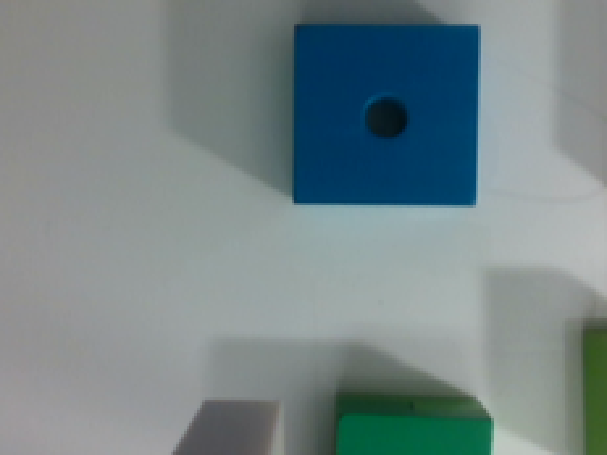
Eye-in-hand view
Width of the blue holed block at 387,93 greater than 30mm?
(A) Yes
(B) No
A
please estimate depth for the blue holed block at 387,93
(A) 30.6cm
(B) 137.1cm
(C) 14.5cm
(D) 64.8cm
A
